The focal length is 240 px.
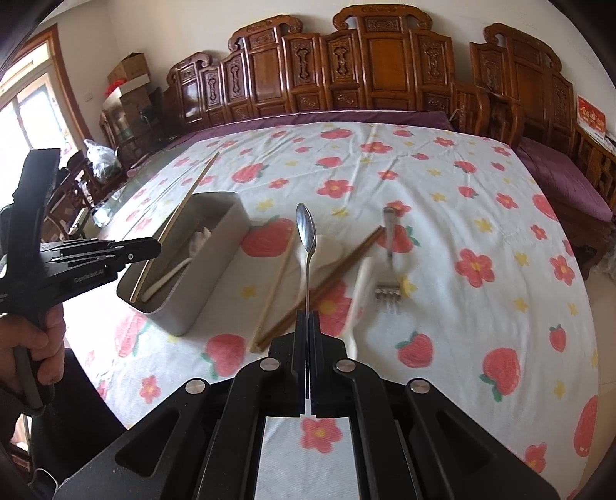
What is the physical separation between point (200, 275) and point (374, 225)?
22.5cm

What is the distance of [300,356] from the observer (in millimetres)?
87

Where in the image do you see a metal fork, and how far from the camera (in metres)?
(389, 262), 0.257 metres

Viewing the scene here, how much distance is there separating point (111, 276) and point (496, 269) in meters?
0.375

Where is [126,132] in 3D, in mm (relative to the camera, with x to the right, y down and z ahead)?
(-1500, -1058, 1325)

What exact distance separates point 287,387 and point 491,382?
20.1 centimetres

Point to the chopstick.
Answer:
[173,221]

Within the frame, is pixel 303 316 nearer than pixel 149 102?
Yes

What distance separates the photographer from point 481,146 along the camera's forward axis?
1.373ft

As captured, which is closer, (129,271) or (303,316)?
(303,316)

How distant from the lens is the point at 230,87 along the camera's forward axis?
1.211 m

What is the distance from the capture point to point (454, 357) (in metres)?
0.172

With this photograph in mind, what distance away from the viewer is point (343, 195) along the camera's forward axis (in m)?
0.355

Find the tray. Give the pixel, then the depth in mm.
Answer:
[180,319], 230 mm

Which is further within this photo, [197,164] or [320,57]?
[320,57]

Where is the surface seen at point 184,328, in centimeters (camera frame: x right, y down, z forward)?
(-13.9, 7.9, 23.8)

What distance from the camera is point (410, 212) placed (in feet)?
0.997

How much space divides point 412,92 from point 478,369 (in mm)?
1240

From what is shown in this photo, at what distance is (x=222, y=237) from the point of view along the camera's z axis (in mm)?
284

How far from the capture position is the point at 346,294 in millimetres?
243
